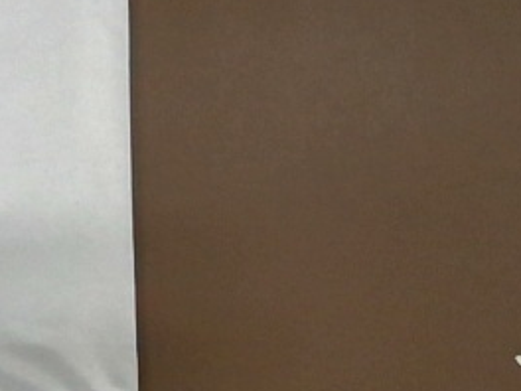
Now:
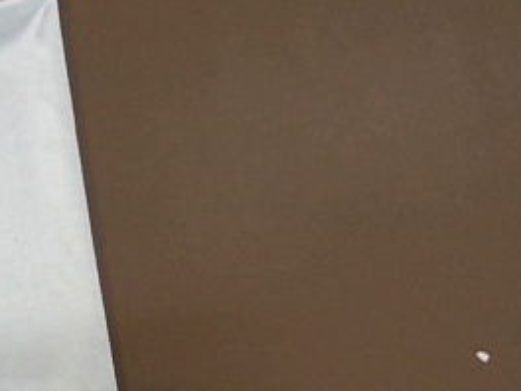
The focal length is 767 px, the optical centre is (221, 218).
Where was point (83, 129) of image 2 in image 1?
[137, 60]
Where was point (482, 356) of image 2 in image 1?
out of view
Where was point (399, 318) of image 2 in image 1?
[444, 311]
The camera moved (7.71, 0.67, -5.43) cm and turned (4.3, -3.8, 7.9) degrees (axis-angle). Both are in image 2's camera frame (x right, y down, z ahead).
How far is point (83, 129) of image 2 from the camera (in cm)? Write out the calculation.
Match in image 1: (137, 60)
Lens distortion: small
With the camera's turn undone = (137, 60) rotated by (-4.3, 3.8, -7.9) degrees = (172, 129)
Parallax in x = 172 - 83 = 89 px
Pixels from centre = 172 - 221 = -49 px
Depth = (focal length × move right - pixels from centre × move ahead) / parallax = (767 × 7.71 - (-49) × (-5.43)) / 89 = (5913.57 - 266.07) / 89 = 5647.5 / 89 = 63.5 cm
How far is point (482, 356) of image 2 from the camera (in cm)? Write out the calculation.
Match in image 1: out of view, so can't triangulate
Estimated depth ≈ 62.8 cm
